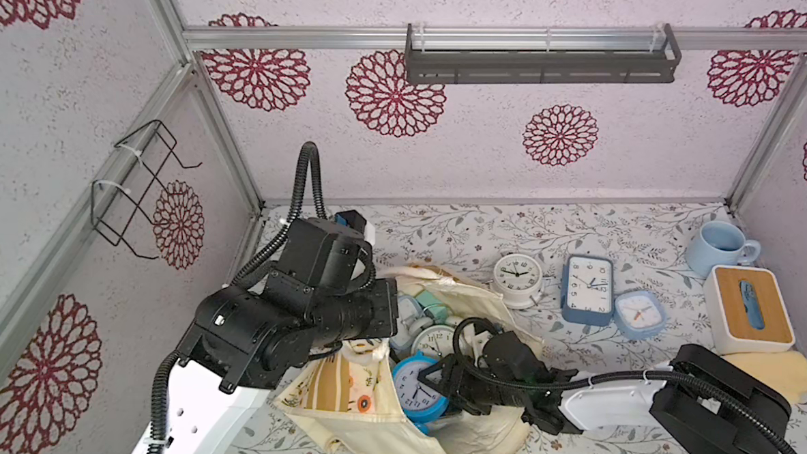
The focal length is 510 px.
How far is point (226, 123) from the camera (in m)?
1.08
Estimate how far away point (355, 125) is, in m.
1.11
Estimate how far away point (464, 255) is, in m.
1.14
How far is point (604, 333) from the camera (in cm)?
101.0
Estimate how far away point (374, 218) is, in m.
1.21
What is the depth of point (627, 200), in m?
1.26
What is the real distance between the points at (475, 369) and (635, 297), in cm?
40.8
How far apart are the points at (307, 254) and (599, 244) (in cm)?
83.0
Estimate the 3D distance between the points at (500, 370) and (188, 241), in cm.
69.2
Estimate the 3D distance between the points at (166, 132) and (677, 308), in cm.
101.1
